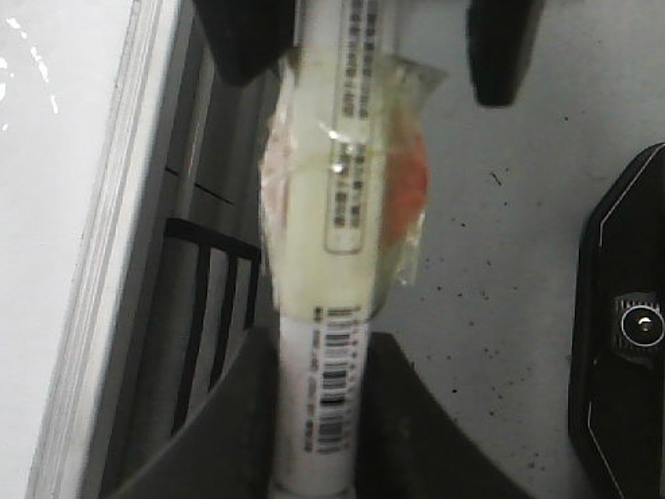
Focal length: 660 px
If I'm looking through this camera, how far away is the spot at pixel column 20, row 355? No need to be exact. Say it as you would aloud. two hundred fifty-three millimetres
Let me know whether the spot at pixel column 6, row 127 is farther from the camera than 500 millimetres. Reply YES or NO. NO
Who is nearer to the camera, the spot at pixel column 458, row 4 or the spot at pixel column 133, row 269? the spot at pixel column 133, row 269
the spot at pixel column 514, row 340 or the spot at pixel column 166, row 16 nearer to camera the spot at pixel column 166, row 16
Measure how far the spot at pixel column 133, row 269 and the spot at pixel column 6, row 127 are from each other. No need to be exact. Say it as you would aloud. seventy-five millimetres
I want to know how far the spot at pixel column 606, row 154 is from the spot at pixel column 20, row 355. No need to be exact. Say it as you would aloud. nine hundred sixty-five millimetres
